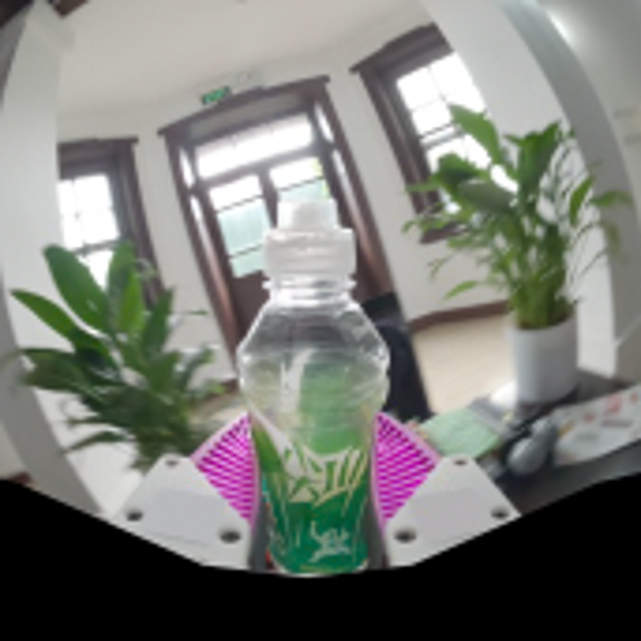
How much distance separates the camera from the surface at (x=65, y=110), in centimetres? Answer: 186.3cm
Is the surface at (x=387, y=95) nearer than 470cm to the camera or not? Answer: yes
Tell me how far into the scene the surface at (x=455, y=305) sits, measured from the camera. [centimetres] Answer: 331.1cm
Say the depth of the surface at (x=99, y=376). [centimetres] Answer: 39.0cm
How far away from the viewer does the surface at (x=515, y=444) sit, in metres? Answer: 0.389m
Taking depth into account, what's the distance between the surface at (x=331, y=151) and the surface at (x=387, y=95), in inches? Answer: 36.3in
